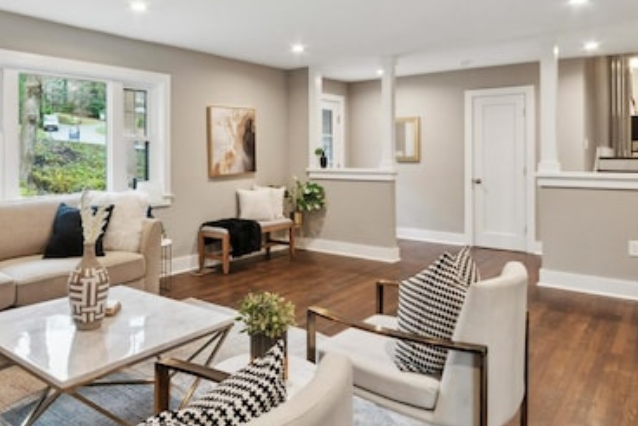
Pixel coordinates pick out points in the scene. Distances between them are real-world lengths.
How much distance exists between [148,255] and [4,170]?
138 centimetres

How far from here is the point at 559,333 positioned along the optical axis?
3975mm

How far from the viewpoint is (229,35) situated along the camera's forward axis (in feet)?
15.4

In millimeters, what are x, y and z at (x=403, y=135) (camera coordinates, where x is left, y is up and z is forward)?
(-1213, 1191, 7822)

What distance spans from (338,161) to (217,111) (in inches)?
120

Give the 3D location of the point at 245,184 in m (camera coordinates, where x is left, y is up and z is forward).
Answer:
(0.93, 0.36, 6.18)

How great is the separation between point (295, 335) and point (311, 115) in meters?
3.76

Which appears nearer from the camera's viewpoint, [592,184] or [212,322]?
[212,322]

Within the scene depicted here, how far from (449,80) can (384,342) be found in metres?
5.75

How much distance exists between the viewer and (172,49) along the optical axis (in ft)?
16.6

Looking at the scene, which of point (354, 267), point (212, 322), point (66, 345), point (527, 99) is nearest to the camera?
point (66, 345)

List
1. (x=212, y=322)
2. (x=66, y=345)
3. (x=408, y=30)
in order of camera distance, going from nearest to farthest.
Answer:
1. (x=66, y=345)
2. (x=212, y=322)
3. (x=408, y=30)

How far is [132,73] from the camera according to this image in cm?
462

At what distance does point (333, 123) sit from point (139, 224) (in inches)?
191

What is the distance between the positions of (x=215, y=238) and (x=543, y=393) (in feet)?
10.9

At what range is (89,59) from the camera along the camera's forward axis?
4216 millimetres

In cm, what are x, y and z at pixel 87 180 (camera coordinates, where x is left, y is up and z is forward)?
(220, 30, 448)

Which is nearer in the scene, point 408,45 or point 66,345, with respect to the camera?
point 66,345

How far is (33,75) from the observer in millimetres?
3887

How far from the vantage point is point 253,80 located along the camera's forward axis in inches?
245

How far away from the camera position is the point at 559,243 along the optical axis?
5220 millimetres

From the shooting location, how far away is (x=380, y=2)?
386cm

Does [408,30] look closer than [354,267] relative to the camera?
Yes
